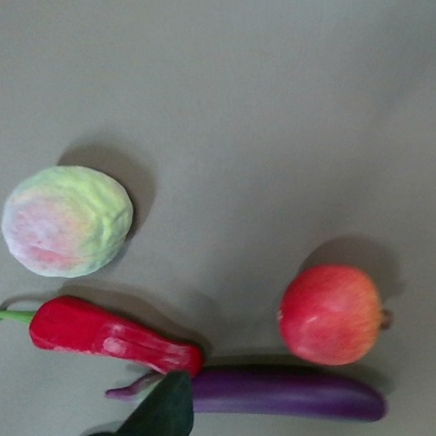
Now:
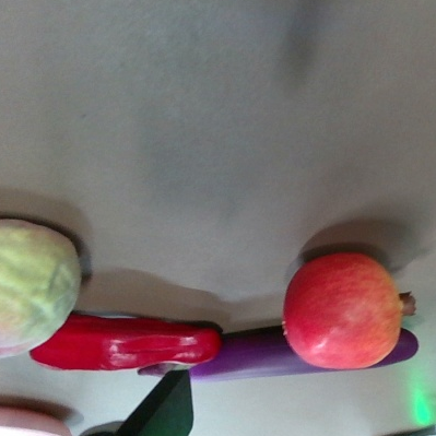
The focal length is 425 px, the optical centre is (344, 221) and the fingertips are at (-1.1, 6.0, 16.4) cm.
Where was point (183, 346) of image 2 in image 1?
[170, 353]
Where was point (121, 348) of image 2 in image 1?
[117, 334]
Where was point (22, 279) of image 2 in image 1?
[103, 202]
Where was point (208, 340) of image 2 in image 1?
[193, 355]
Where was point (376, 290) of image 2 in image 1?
[363, 289]
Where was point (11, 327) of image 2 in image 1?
[81, 230]
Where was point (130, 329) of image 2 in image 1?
[129, 322]
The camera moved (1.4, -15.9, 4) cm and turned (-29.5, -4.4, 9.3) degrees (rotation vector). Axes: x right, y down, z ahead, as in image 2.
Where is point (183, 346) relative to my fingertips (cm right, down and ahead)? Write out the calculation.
Same point in image 1: (170, 353)
Lens distortion: small
With the camera's turn undone = (170, 353) rotated by (29.5, 4.4, -9.3) degrees = (218, 152)
Disparity in y = 152 - 346 = -194 px
Pixels from centre = 152 - 221 = -69 px
Depth = (focal length * move down - pixels from centre * move ahead) / disparity = (425 * (-15.9) - (-69) * 4) / (-194) = (-6757.5 - (-276)) / (-194) = -6481.5 / (-194) = 33.4 cm
Right of the camera ~ -12.8 cm
Down from the camera ~ 10.0 cm
Offset = (right, down, depth) - fingertips = (-12.8, 10.0, 33.4) - (-1.1, 6.0, 16.4) = (-11.7, 4.0, 17.0) cm
Between the fingers? no
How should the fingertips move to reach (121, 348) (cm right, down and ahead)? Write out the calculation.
Same point in image 1: (117, 334)
Lens distortion: small
With the camera's turn undone = (117, 334) rotated by (29.5, 4.4, -9.3) degrees = (164, 142)
Disparity in y = 142 - 348 = -206 px
Pixels from centre = 142 - 221 = -79 px
Depth = (focal length * move down - pixels from centre * move ahead) / disparity = (425 * (-15.9) - (-79) * 4) / (-206) = (-6757.5 - (-316)) / (-206) = -6441.5 / (-206) = 31.3 cm
Right of the camera ~ -16.6 cm
Down from the camera ~ 9.5 cm
Offset = (right, down, depth) - fingertips = (-16.6, 9.5, 31.3) - (-1.1, 6.0, 16.4) = (-15.5, 3.5, 14.9) cm
Between the fingers? no
